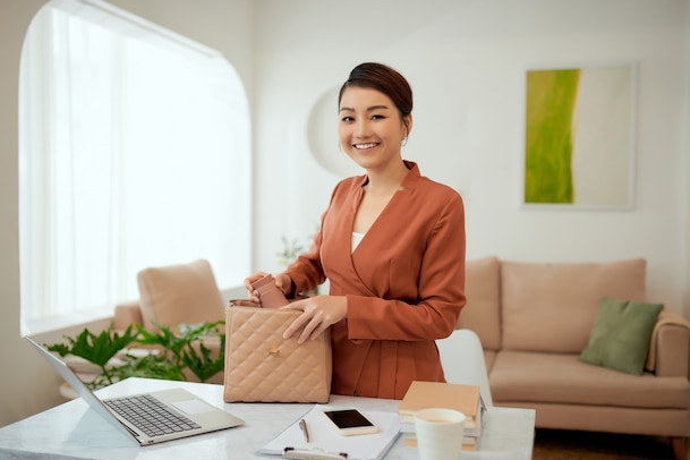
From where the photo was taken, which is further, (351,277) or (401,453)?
(351,277)

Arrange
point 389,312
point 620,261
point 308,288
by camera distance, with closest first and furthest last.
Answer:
point 389,312
point 308,288
point 620,261

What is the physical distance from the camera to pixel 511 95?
4.72 metres

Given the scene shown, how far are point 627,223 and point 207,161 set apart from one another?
276 cm

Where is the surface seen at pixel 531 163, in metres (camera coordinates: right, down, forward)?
(1.19, -0.42, 4.70)

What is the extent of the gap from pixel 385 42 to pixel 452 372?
3.07 m

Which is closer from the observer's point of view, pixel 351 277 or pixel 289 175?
pixel 351 277

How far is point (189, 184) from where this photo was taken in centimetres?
488

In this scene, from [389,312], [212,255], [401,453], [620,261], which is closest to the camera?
[401,453]

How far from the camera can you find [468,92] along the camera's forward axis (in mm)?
4794

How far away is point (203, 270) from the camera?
13.7 feet

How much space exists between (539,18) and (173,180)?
8.27 ft

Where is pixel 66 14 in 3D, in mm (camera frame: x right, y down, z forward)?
(-1396, -1081, 3711)

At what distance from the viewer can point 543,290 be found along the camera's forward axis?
4.37 metres

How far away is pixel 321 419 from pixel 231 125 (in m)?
4.06

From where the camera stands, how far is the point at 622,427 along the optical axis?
3669 millimetres

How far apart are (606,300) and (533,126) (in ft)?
3.96

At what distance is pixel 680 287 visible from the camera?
446 cm

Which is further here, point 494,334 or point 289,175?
point 289,175

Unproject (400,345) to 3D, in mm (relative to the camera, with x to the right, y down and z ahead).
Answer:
(120, 248, 1598)

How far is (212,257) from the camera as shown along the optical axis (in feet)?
16.8

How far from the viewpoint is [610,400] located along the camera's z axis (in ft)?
12.0

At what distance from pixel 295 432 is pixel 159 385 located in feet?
1.72
